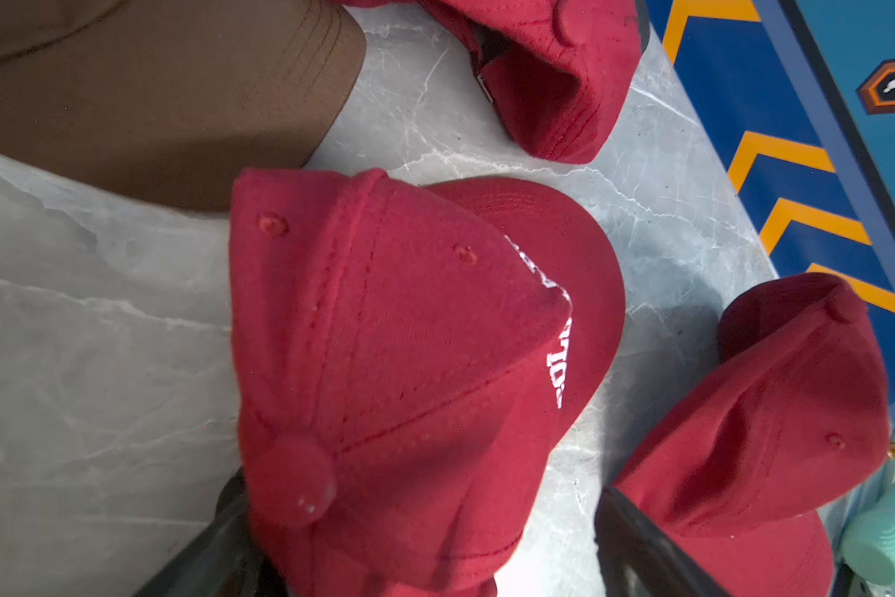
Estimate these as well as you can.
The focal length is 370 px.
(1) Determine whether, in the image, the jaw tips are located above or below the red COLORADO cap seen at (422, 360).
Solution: below
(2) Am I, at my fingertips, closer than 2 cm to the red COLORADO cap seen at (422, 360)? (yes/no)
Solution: no
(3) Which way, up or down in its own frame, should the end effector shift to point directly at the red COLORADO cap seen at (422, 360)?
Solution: up
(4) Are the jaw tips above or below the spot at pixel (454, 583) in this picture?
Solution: above
